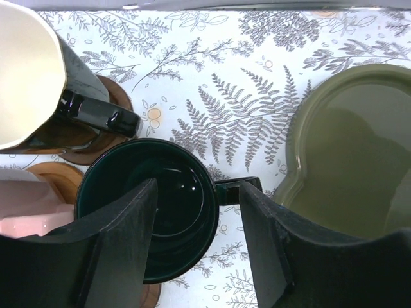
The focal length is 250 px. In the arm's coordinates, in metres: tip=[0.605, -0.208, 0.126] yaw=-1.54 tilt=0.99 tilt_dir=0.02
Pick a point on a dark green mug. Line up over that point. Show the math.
Dark green mug: at (180, 202)
Going straight down, the gripper lands at: (197, 186)
Offset right in the picture ≈ -0.012 m
Offset up in the picture ≈ -0.012 m
Picture right, in the arm's axes = (cos(yaw), sin(yaw)) = (cos(-1.54), sin(-1.54)) = (0.031, -1.000)
Picture up, in the arm's axes = (-sin(yaw), cos(yaw)) = (1.000, 0.031)
Move = offset right × picture right + offset up × picture up = -0.012 × (0.031, -1.000) + (-0.012) × (1.000, 0.031) = (-0.012, 0.012) m
New position = tip + move = (0.605, -0.208) + (-0.012, 0.012) = (0.593, -0.196) m
Length of the move = √((-0.012)² + 0.012²) = 0.017 m
Lined up before moving (within 0.02 m)? 0.017 < 0.02, so yes
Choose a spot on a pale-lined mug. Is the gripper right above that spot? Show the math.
Pale-lined mug: at (26, 70)
Going straight down, the gripper lands at: (197, 186)
Offset right in the picture ≈ -0.100 m
Offset up in the picture ≈ 0.066 m
Picture right, in the arm's axes = (cos(yaw), sin(yaw)) = (cos(-1.54), sin(-1.54)) = (0.031, -1.000)
Picture up, in the arm's axes = (-sin(yaw), cos(yaw)) = (1.000, 0.031)
Move = offset right × picture right + offset up × picture up = -0.100 × (0.031, -1.000) + 0.066 × (1.000, 0.031) = (0.063, 0.102) m
New position = tip + move = (0.605, -0.208) + (0.063, 0.102) = (0.668, -0.106) m
Length of the move = √(0.063² + 0.102²) = 0.120 m
Lined up (within 0.02 m)? 0.120 ≥ 0.02, so no
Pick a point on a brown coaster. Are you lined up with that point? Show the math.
Brown coaster: at (154, 298)
Going straight down, the gripper lands at: (197, 186)
Offset right in the picture ≈ -0.038 m
Offset up in the picture ≈ -0.106 m
Picture right, in the arm's axes = (cos(yaw), sin(yaw)) = (cos(-1.54), sin(-1.54)) = (0.031, -1.000)
Picture up, in the arm's axes = (-sin(yaw), cos(yaw)) = (1.000, 0.031)
Move = offset right × picture right + offset up × picture up = -0.038 × (0.031, -1.000) + (-0.106) × (1.000, 0.031) = (-0.107, 0.035) m
New position = tip + move = (0.605, -0.208) + (-0.107, 0.035) = (0.498, -0.173) m
Length of the move = √((-0.107)² + 0.035²) = 0.113 m
Lined up (within 0.02 m)? 0.113 ≥ 0.02, so no
